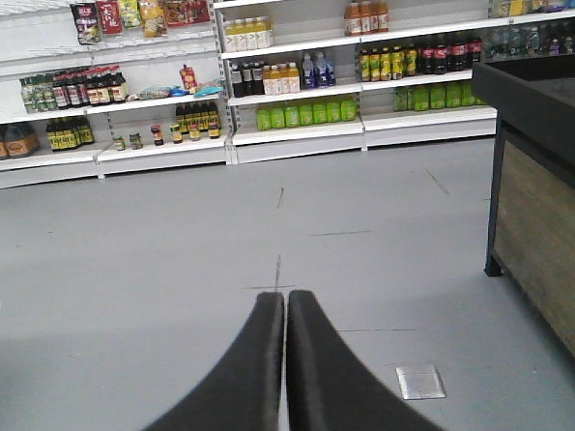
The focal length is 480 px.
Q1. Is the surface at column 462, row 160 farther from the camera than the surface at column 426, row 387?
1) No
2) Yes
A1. 2) Yes

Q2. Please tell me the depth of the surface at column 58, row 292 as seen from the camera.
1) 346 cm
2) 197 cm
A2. 2) 197 cm

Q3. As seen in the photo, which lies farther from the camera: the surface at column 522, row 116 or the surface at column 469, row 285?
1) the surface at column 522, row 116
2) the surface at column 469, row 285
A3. 2) the surface at column 469, row 285

